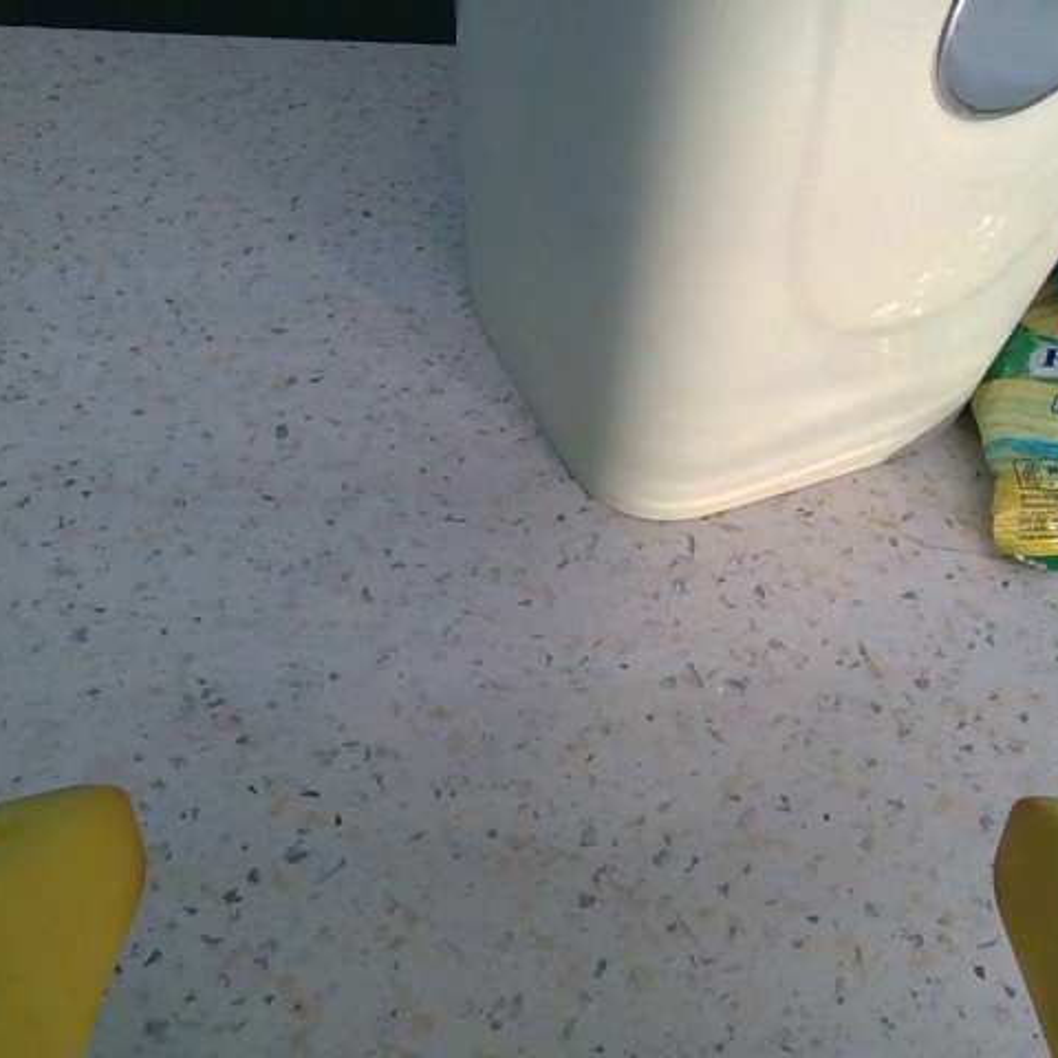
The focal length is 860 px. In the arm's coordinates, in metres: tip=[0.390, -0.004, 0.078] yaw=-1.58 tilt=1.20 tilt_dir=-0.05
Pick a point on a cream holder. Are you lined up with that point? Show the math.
Cream holder: at (728, 265)
Going straight down, the gripper lands at: (532, 994)
Offset right in the image ≈ 0.028 m
Offset up in the image ≈ 0.100 m
Image right, in the arm's axes = (cos(yaw), sin(yaw)) = (cos(-1.58), sin(-1.58)) = (-0.009, -1.000)
Image up, in the arm's axes = (-sin(yaw), cos(yaw)) = (1.000, -0.009)
Move = offset right × image right + offset up × image up = 0.028 × (-0.009, -1.000) + 0.100 × (1.000, -0.009) = (0.100, -0.029) m
Target = tip + move = (0.390, -0.004) + (0.100, -0.029) = (0.490, -0.033) m
Length of the move = √(0.100² + (-0.029)²) = 0.104 m
Lined up (within 0.02 m)? 0.104 ≥ 0.02, so no
